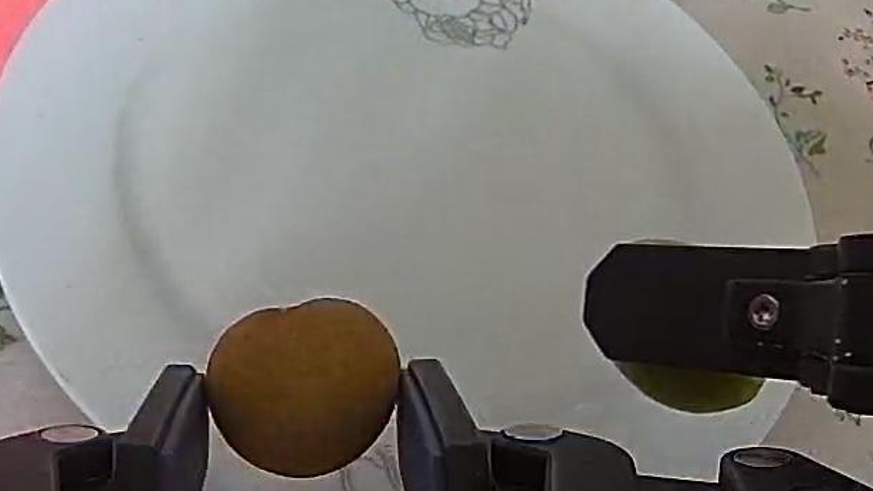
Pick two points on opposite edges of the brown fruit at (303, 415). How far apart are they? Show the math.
Actual size ≈ 2.5 cm
Edge pixels: (303, 304), (303, 476)
Size in pixels = 476 - 304 = 172 px
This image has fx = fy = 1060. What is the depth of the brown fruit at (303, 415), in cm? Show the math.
Depth = focal length * actual size / size in pixels = 1060 * 2.5 / 172 = 15.4 cm
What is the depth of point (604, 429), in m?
0.21
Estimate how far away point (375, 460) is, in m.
0.20
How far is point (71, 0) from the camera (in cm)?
27.1
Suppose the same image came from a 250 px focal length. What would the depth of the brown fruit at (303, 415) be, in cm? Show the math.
Depth = focal length * actual size / size in pixels = 250 * 2.5 / 172 = 3.6 cm
